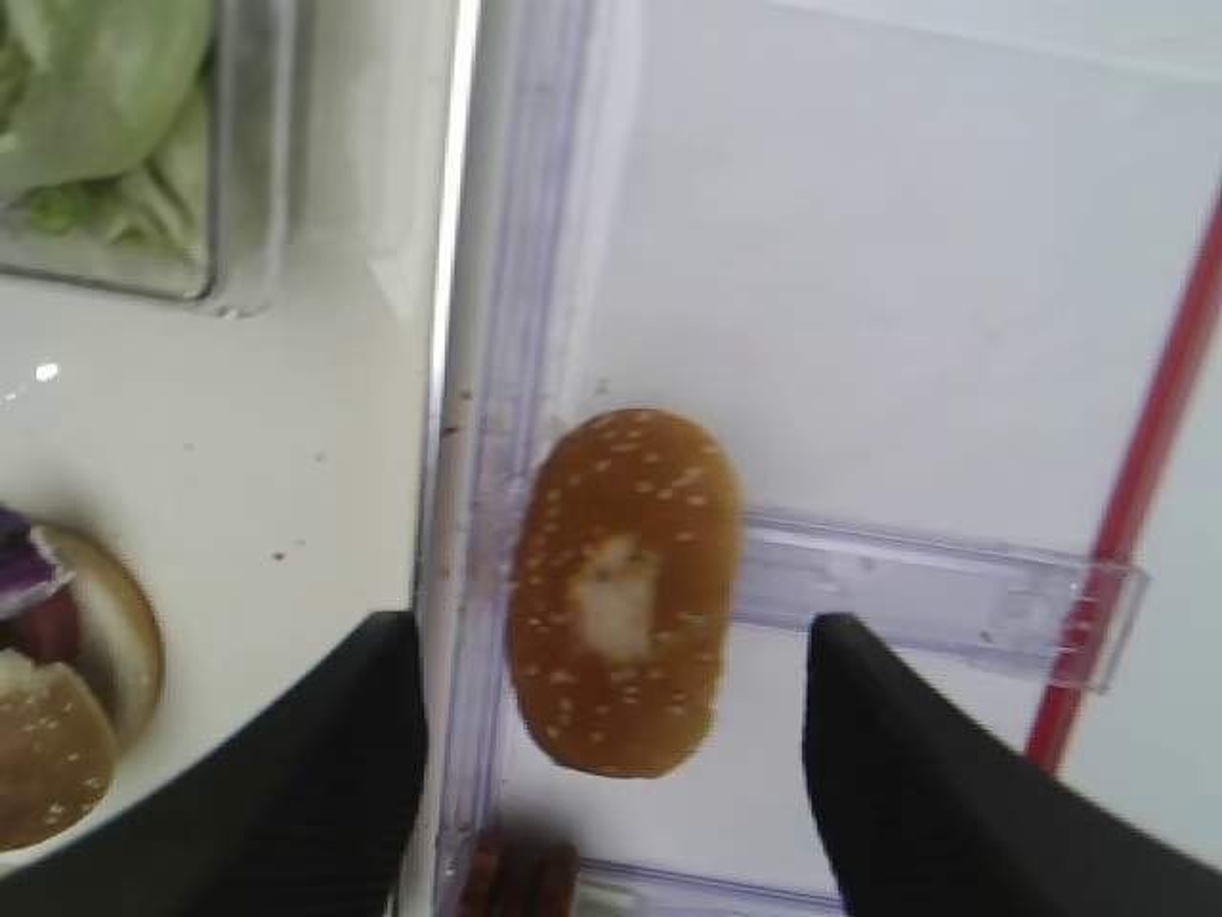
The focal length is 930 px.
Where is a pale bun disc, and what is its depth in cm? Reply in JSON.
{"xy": [625, 564], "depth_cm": 19.5}
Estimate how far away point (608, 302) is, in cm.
24.6
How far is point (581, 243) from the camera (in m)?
0.241
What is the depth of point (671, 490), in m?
0.193
